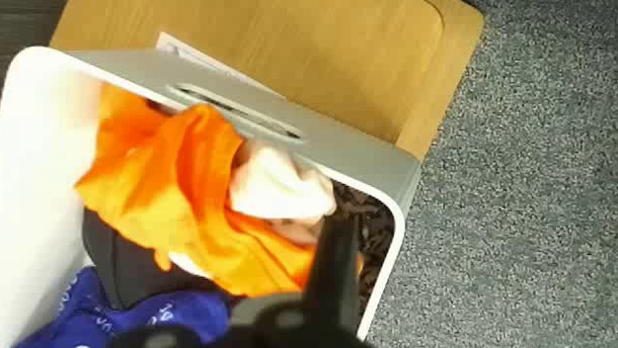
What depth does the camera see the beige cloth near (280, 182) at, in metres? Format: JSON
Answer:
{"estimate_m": 0.453}
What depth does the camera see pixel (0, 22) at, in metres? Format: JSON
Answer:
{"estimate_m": 0.854}
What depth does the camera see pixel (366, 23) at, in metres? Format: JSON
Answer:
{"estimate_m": 0.606}
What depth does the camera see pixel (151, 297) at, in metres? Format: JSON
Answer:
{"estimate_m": 0.625}
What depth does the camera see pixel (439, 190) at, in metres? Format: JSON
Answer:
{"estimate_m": 1.282}
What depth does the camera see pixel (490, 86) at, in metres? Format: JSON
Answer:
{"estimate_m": 1.221}
